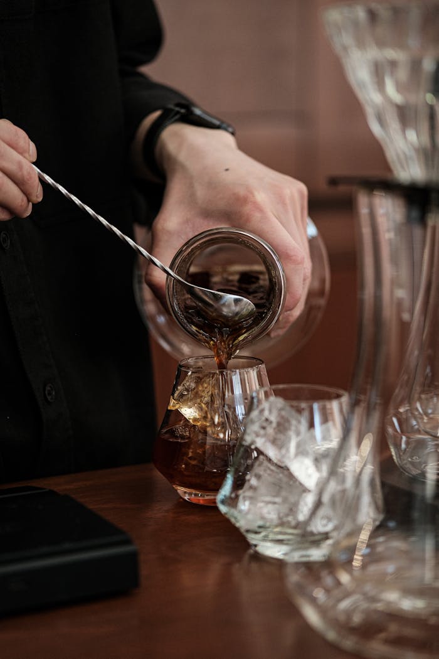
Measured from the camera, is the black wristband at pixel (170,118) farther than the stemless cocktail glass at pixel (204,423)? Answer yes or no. Yes
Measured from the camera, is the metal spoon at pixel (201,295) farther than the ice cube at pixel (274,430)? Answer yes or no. Yes
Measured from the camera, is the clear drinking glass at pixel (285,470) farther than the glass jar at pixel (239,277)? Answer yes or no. No
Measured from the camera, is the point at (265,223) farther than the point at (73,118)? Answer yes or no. No
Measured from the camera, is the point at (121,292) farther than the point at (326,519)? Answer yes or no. Yes
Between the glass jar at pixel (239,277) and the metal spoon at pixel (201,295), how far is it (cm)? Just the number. 8.0
